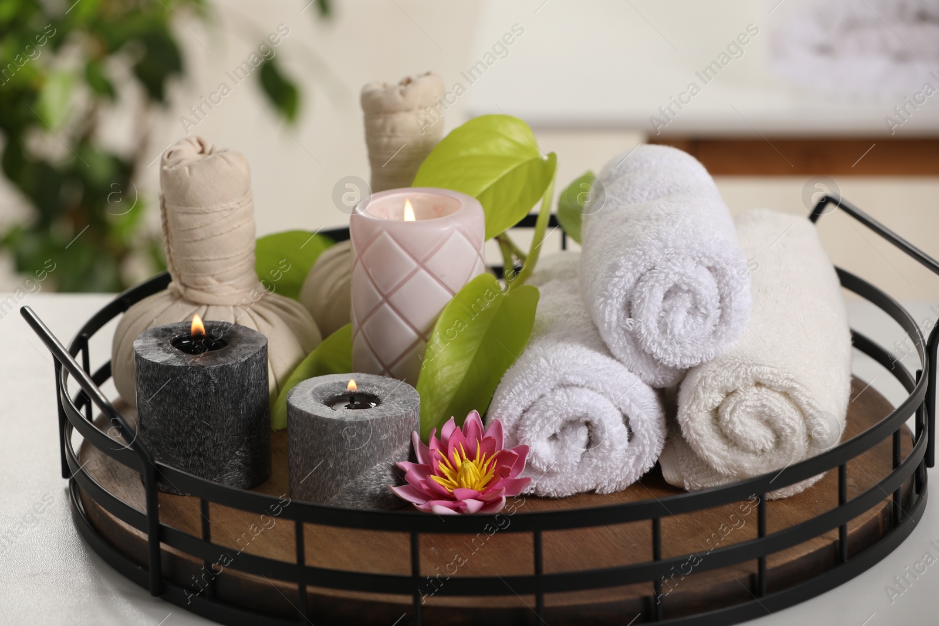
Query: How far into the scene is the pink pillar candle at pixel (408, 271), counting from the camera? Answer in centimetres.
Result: around 74 cm
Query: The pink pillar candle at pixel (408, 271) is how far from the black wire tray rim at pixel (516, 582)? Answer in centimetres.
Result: around 19 cm
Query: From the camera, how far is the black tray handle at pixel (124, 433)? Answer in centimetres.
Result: around 64 cm
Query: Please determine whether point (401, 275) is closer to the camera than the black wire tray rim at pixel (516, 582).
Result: no
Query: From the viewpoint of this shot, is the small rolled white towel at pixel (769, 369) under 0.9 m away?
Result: yes
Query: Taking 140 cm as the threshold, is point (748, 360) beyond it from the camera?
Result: no
